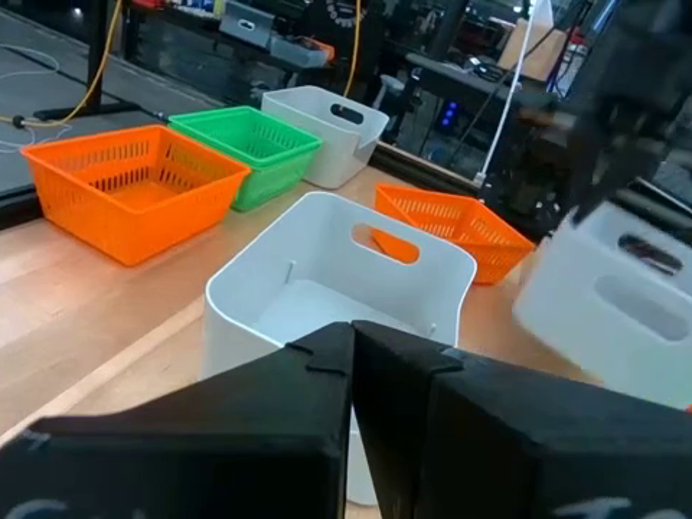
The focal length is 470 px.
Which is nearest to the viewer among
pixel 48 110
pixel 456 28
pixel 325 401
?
pixel 325 401

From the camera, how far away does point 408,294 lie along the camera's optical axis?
39.6 centimetres

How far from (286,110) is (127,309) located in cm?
34.6

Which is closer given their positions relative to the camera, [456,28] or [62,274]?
[62,274]

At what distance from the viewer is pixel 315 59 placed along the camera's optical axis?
6.731 ft

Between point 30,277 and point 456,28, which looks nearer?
point 30,277

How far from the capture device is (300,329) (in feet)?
1.156

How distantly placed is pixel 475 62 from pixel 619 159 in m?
0.970

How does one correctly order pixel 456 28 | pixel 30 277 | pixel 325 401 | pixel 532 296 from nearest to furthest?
pixel 325 401 < pixel 30 277 < pixel 532 296 < pixel 456 28

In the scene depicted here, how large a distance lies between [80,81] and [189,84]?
741mm

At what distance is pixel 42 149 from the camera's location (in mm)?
351

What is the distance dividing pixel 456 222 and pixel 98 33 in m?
2.425

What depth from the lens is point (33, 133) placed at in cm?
223.9

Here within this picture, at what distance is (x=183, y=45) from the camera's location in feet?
10.721

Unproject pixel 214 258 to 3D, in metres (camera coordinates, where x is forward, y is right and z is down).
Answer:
(0.398, -0.115, -0.001)

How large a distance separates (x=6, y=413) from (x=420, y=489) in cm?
25.0

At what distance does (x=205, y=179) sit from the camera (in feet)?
1.511

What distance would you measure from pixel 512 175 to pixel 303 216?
1.578 ft

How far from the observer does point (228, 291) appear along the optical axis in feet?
0.877

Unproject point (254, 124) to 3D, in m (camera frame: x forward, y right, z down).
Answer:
(0.581, -0.116, -0.170)

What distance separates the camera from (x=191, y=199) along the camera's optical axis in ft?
1.226

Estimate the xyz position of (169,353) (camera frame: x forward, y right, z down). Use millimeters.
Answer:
(295, -115, 62)

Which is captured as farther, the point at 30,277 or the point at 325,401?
the point at 30,277
